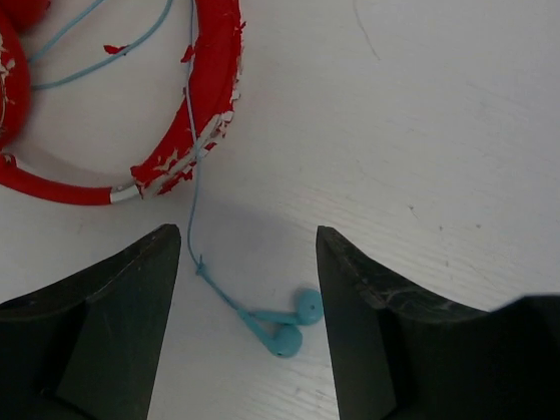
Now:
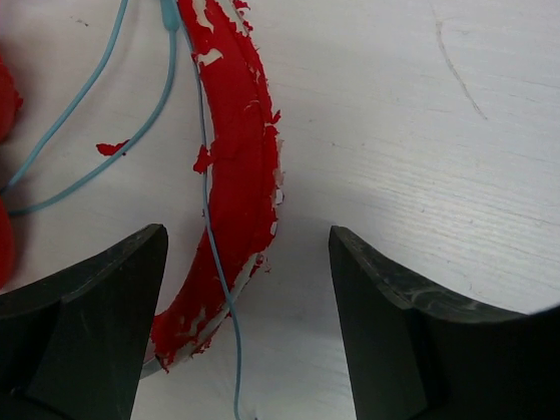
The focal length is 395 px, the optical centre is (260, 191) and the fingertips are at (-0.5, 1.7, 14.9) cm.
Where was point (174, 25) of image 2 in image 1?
out of view
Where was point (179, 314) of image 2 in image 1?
[158, 154]
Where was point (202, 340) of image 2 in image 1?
[172, 174]
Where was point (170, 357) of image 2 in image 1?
[147, 184]
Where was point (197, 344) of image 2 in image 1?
[168, 176]
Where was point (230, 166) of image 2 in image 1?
[208, 53]
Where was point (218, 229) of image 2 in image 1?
[195, 95]
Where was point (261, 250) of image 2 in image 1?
[223, 113]
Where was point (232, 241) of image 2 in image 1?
[204, 104]
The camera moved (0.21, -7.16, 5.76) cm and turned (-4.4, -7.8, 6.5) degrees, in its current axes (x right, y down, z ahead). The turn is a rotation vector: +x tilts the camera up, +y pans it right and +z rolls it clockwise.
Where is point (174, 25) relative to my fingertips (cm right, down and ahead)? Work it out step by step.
Same point in image 1: out of view, so can't triangulate
Estimated depth ~ 16.1 cm
Right of the camera = (x - centre x) * depth / focal length = (174 - 260) * 16.1 / 395 = -3.5 cm
Down from the camera = (y - centre y) * depth / focal length = (25 - 191) * 16.1 / 395 = -6.8 cm
Offset = (right, down, depth) - fingertips = (-3.5, -6.8, 16.1) - (-0.5, 1.7, 14.9) = (-3.0, -8.5, 1.2) cm
Would the fingertips close on that exact spot? no
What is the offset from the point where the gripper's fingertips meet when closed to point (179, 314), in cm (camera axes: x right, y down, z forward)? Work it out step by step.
Same point in image 1: (158, 154)
Lens distortion: small
Corrected for the turn = (158, 154) rotated by (4.4, 7.8, -6.5) degrees = (208, 133)
Parallax in y = 133 - 314 = -181 px
Pixels from centre = 133 - 191 = -58 px
Depth = (focal length * move down - pixels from centre * move ahead) / parallax = (395 * (-7.16) - (-58) * 5.76) / (-181) = (-2828.2 - (-334.08)) / (-181) = -2494.12 / (-181) = 13.8 cm
Right of the camera = (x - centre x) * depth / focal length = (179 - 260) * 13.8 / 395 = -2.8 cm
Down from the camera = (y - centre y) * depth / focal length = (314 - 191) * 13.8 / 395 = 4.3 cm
Offset = (right, down, depth) - fingertips = (-2.8, 4.3, 13.8) - (-0.5, 1.7, 14.9) = (-2.3, 2.6, -1.1) cm
Would the fingertips close on that exact spot? maybe
